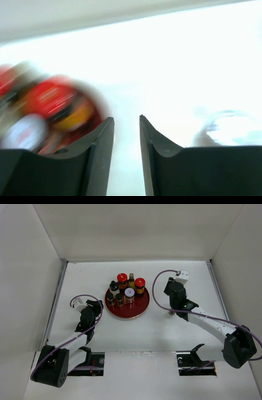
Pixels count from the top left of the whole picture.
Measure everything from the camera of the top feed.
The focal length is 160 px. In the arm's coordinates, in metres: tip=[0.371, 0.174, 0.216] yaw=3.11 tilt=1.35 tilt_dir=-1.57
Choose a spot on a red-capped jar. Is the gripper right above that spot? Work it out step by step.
Red-capped jar: at (53, 98)
Going straight down, the gripper lands at: (146, 153)
Error right in the image ≈ -0.123 m
Error up in the image ≈ 0.062 m
Image right, in the arm's axes = (cos(yaw), sin(yaw)) = (cos(3.11), sin(3.11)) = (-1.000, 0.032)
Image up, in the arm's axes = (-sin(yaw), cos(yaw)) = (-0.032, -1.000)
Move = error right · image right + error up · image up = -0.123 · (-1.000, 0.032) + 0.062 · (-0.032, -1.000) = (0.121, -0.066) m
Goal = tip + move = (0.371, 0.174) + (0.121, -0.066) = (0.492, 0.108) m
Length of the move = √(0.121² + (-0.066)²) = 0.138 m
Lined up (within 0.02 m)? 0.138 ≥ 0.02, so no
